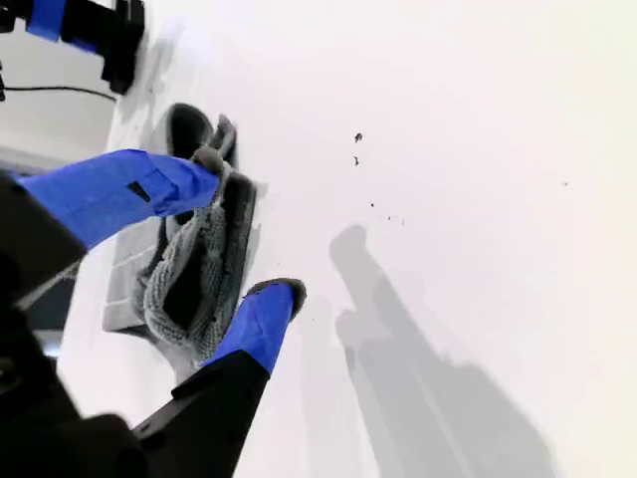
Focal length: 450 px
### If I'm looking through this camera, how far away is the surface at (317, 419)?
14 cm.

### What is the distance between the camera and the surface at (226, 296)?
19 cm.

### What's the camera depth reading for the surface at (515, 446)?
10 cm.

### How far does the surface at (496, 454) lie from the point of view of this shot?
10 cm.

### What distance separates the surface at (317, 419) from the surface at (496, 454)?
6 cm.

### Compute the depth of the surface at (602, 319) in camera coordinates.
9 cm.

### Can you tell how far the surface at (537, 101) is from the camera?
11 cm.

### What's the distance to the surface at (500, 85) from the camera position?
12 cm.

